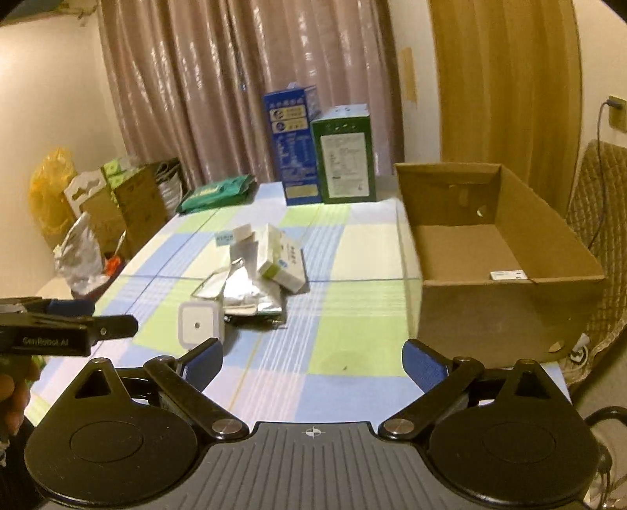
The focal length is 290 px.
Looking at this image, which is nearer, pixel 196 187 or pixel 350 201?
pixel 350 201

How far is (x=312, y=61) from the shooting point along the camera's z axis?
4.078 feet

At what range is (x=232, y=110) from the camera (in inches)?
56.76

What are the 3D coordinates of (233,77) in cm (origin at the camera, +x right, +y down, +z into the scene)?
(-42.9, -105.4, 130.7)

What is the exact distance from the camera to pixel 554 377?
23.9cm

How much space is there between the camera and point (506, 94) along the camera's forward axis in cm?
55.8

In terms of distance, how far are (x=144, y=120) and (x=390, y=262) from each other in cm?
193.9

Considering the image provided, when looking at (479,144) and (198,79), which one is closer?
(479,144)

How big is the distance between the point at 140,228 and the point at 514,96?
62.28 inches

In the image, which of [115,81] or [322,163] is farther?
[115,81]

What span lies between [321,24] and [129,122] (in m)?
1.403

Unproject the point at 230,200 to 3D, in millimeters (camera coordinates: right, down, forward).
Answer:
(-223, -194, 762)

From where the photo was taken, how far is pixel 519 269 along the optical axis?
397 mm

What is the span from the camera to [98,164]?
1.531 meters

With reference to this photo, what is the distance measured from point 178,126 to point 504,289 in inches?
72.08

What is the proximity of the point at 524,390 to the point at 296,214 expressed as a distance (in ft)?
2.054

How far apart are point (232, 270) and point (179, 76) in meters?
1.622

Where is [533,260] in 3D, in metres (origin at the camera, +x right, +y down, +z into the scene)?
(0.333, -0.017, 0.351)

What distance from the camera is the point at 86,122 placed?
52.57 inches

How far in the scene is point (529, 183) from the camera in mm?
694

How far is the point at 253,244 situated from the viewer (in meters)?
0.492

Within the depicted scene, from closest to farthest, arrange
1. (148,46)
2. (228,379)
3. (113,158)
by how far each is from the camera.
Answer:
(228,379), (148,46), (113,158)

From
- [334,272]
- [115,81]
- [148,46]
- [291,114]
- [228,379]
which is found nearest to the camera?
[228,379]
